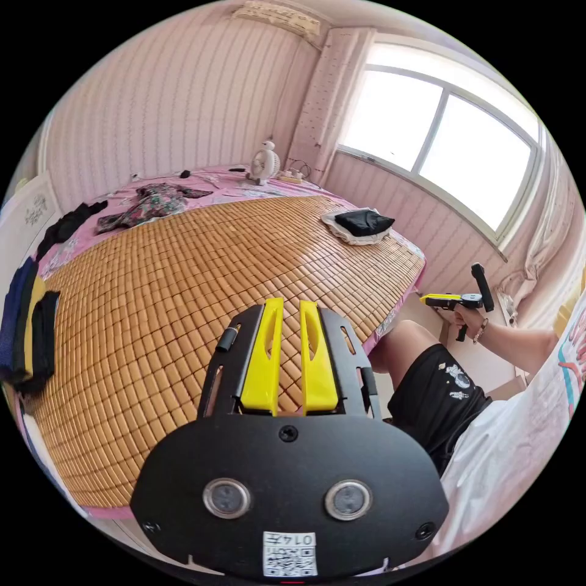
Identify the one closer to the camera: the spot at (160, 217) or the spot at (143, 279).
spot at (143, 279)
What's the camera depth reading for the spot at (430, 182)? Answer in inches. No need to be exact. Just the number.
44
Which sits further from the lens, the spot at (409, 382) or the spot at (204, 170)?
spot at (204, 170)
